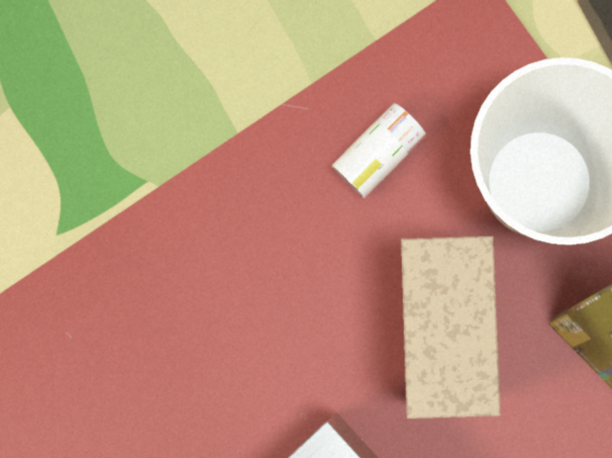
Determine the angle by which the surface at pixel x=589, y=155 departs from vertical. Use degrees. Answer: 8 deg
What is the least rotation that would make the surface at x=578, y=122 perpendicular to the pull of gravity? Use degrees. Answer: 82 deg
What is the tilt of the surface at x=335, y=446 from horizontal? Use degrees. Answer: 0 deg
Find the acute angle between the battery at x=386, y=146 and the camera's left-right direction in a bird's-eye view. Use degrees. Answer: 45 deg
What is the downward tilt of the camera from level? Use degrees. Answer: 81 deg
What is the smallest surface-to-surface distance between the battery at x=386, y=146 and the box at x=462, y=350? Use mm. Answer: 39 mm
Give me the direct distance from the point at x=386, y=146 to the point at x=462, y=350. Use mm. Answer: 143 mm
